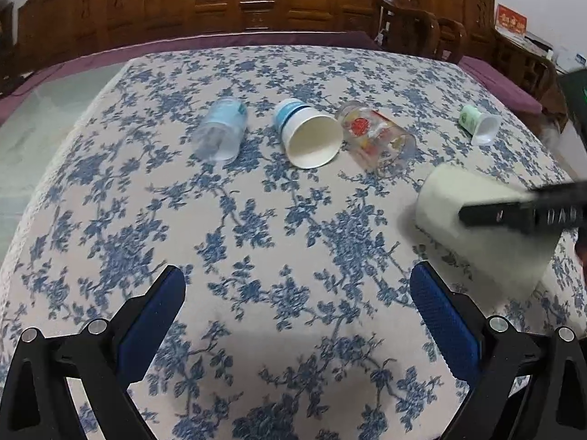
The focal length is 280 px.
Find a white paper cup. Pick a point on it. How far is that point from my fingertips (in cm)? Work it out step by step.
Where the fingertips would meet: pixel (297, 260), depth ~ 13.1 cm
White paper cup: pixel (310, 135), depth ~ 32.1 cm
Forward = object depth - fingertip depth = 32.1 - 13.1 = 19.0 cm
Right of the fingertips ~ 1.4 cm
Down from the fingertips ~ -9.5 cm
Straight-line distance = sqrt(forward**2 + right**2 + down**2) = sqrt(19.0**2 + 1.4**2 + (-9.5)**2) = 21.3 cm
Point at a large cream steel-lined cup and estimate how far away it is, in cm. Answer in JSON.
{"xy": [510, 259], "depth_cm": 16.1}
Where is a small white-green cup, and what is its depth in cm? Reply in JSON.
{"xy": [482, 124], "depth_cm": 40.6}
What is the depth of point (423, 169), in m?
0.360
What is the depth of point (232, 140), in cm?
32.0
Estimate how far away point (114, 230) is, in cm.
25.5
